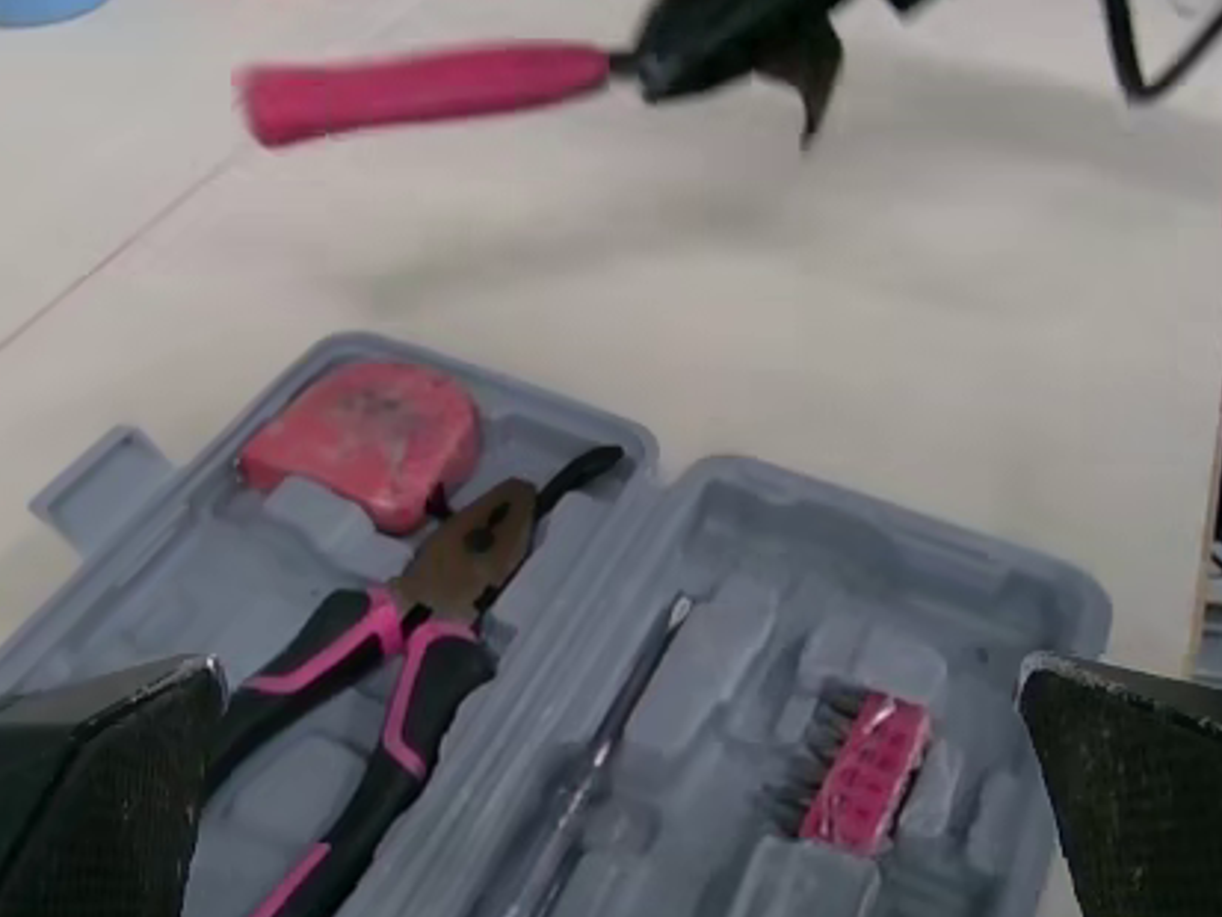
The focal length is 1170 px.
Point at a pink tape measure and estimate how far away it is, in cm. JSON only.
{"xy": [350, 439], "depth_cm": 34.5}
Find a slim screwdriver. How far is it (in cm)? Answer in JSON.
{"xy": [590, 785], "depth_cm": 28.0}
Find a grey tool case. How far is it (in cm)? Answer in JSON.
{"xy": [960, 590], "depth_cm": 31.9}
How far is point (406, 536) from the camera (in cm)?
33.9
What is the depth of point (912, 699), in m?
0.289
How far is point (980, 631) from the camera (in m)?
0.312
